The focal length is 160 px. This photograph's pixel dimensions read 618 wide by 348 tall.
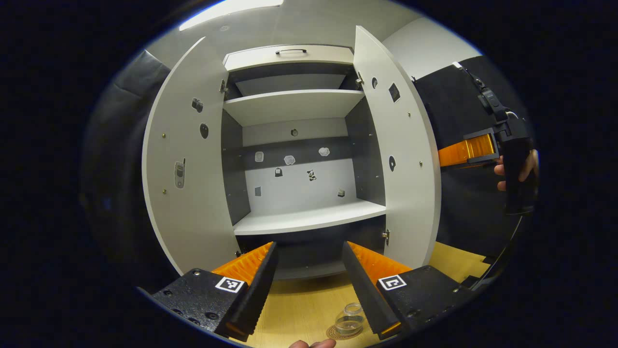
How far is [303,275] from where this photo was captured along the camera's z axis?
1.254 ft

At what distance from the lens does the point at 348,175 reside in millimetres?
694

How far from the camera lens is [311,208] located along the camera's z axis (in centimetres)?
63.1

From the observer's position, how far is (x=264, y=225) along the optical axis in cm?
40.6

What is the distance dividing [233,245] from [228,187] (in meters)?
0.201

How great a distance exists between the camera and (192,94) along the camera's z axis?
0.207 meters

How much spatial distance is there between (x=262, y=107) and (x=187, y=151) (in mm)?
363

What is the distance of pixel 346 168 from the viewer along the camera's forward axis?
692 millimetres

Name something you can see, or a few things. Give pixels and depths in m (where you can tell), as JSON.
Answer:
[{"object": "worktop", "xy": [299, 309]}, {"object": "coaster", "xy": [337, 335]}, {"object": "bare cabinet", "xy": [309, 145], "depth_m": 0.671}, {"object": "clear squat bottle", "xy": [351, 319]}]

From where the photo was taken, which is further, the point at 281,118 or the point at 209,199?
the point at 281,118

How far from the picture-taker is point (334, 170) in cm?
68.4

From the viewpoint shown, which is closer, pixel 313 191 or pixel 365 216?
pixel 365 216

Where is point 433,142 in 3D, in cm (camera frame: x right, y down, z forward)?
(25.2, -7.6, 22.9)

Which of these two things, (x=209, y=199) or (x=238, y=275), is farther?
(x=209, y=199)

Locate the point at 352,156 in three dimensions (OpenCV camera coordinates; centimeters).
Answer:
(20.3, -10.4, 68.8)

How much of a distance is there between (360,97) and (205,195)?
58.6cm

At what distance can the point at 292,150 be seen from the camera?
2.170 ft

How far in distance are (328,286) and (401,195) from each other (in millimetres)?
449
